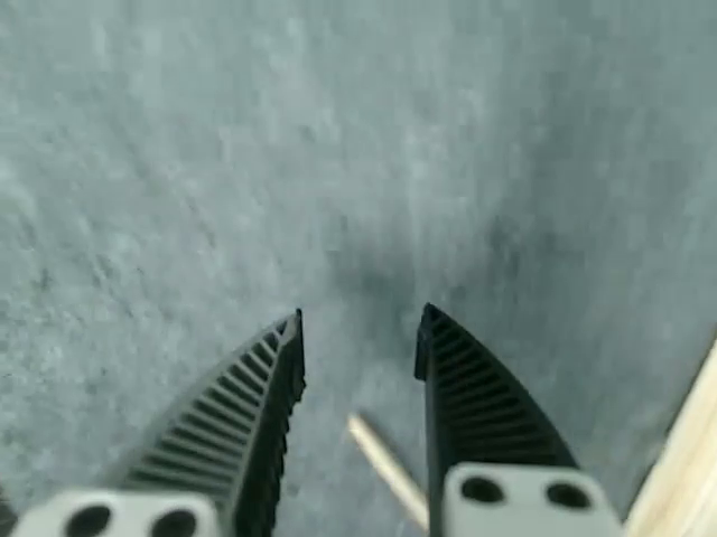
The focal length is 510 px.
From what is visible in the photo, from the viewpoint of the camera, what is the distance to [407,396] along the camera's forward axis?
0.571ft

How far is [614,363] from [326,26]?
14.5cm

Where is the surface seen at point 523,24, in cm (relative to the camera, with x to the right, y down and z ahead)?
(4.7, -6.4, 13.7)

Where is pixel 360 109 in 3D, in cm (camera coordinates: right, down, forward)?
(0.4, -4.2, 13.8)

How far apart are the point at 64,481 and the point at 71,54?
0.153 metres

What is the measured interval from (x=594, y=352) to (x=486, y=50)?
0.107m

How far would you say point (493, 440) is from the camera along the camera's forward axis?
0.288 ft

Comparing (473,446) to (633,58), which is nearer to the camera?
(473,446)

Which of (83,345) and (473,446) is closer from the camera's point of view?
(473,446)

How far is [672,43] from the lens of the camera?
0.470 ft

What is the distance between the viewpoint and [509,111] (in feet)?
0.473

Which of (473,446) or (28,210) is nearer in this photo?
(473,446)

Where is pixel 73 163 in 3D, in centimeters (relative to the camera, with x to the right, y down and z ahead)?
(-7.5, -2.7, 14.1)

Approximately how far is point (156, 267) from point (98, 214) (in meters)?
0.022

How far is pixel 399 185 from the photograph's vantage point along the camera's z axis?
5.78 inches

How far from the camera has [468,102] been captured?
0.465ft

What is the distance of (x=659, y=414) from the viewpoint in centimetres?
18.8

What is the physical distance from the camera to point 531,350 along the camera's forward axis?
6.79 inches

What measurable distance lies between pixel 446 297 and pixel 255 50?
0.090 meters

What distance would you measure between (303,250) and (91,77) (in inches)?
2.79

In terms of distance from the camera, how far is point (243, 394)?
0.101 meters
